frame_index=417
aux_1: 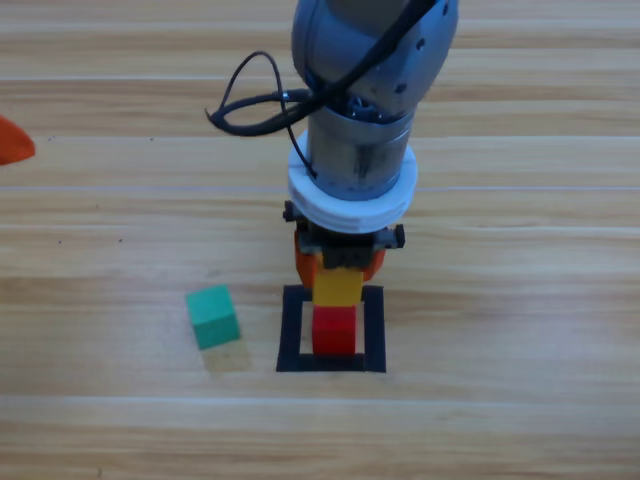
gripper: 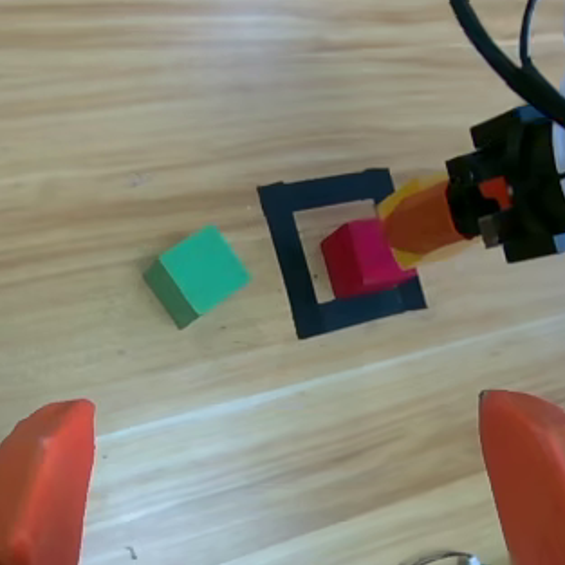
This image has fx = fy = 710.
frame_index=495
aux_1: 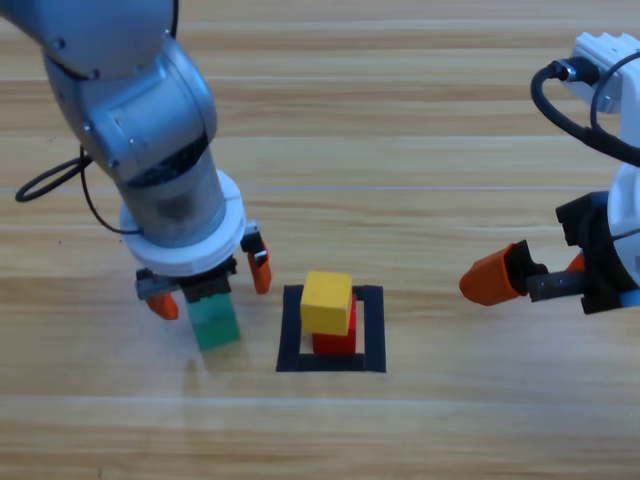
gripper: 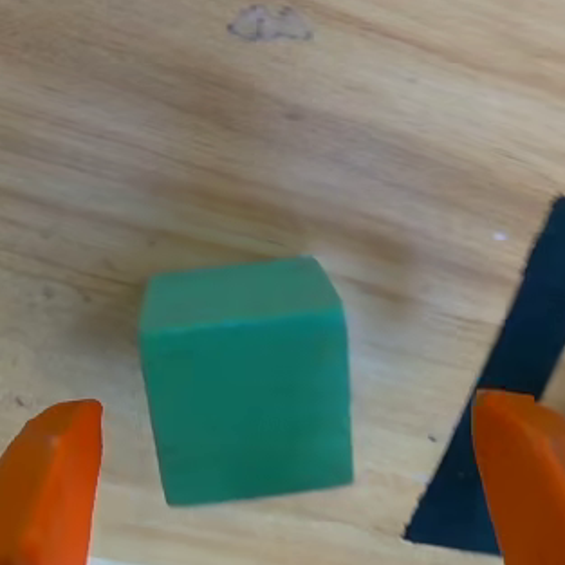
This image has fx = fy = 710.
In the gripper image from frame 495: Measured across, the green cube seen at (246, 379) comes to 4 centimeters.
